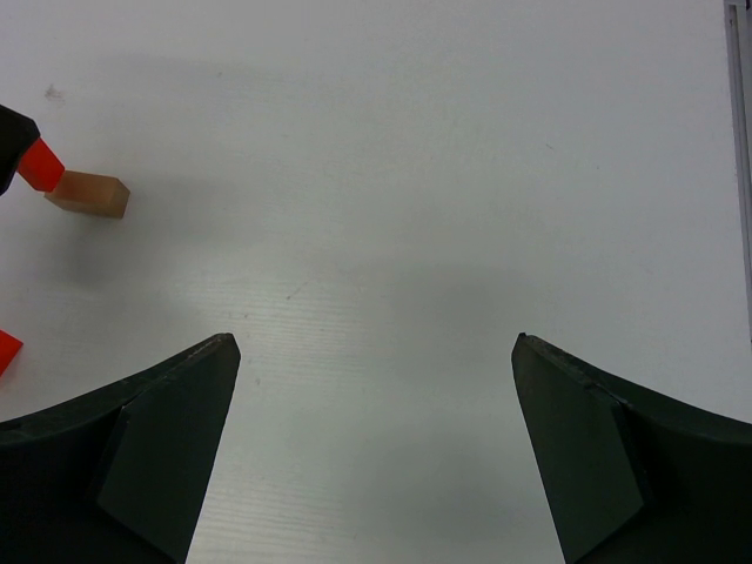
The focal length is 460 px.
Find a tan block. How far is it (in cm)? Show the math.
Location: (82, 193)
Edge pixels: (84, 213), (90, 173)
Apparent size = √((90 - 84)² + (213 - 173)²) = 40 px
Physical size ≈ 3.1 cm
Distance = focal length × physical size / apparent size = 460 × 3.1 / 40 = 35.6 cm
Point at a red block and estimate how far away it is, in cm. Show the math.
Location: (40, 167)
Edge pixels: (28, 182), (54, 155)
Apparent size = √((54 - 28)² + (182 - 155)²) = 37 px
Physical size ≈ 2.6 cm
Distance = focal length × physical size / apparent size = 460 × 2.6 / 37 = 32.3 cm
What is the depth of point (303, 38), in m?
0.42
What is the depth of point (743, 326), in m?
0.38
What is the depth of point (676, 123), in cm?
42.6
